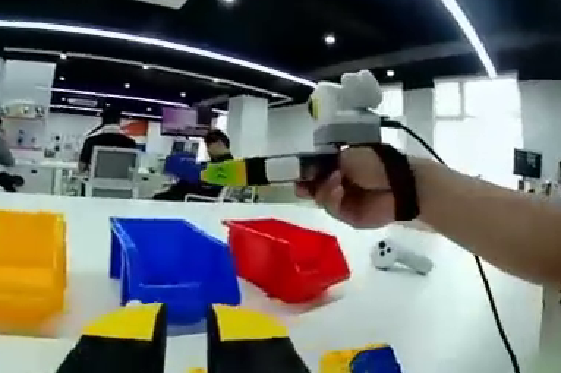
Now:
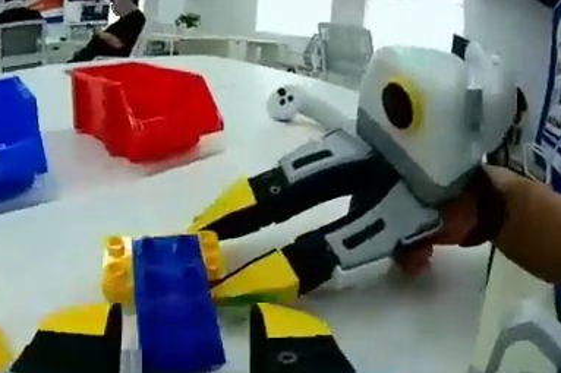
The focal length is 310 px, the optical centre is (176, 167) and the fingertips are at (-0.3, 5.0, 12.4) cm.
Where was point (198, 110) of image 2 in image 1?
[334, 264]
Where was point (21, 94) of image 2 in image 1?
[210, 240]
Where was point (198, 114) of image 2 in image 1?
[334, 268]
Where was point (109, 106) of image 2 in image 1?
[271, 258]
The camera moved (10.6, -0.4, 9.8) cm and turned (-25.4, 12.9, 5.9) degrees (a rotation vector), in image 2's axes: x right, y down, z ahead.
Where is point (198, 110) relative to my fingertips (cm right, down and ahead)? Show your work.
Same point in image 1: (334, 264)
Lens distortion: too large to triangulate
Depth by eye ≈ 34.5 cm
Right of the camera = (x - centre x) × depth / focal length = (198 - 176) × 34.5 / 310 = 2.4 cm
Down from the camera = (y - centre y) × depth / focal length = (110 - 167) × 34.5 / 310 = -6.3 cm
Offset = (right, down, depth) - fingertips = (2.4, -6.3, 34.5) - (-0.3, 5.0, 12.4) = (2.7, -11.3, 22.1) cm
If I closed now, would that point be between the fingertips? no
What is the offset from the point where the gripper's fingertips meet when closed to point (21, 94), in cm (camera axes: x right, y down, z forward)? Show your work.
Same point in image 1: (210, 240)
Lens distortion: too large to triangulate
Depth by eye ≈ 25.1 cm
Right of the camera ≈ -14.2 cm
Down from the camera ≈ -6.7 cm
Offset = (right, down, depth) - fingertips = (-14.2, -6.7, 25.1) - (-0.3, 5.0, 12.4) = (-13.9, -11.7, 12.7) cm
If I closed now, would that point be between the fingertips? no
